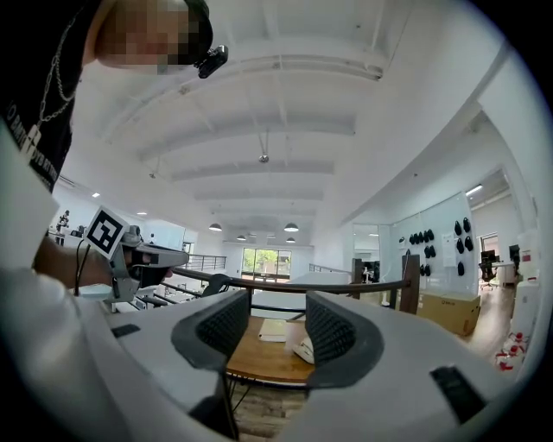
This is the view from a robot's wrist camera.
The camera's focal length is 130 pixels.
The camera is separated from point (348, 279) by 230cm.
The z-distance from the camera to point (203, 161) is 321cm.
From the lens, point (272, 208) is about 561cm away.
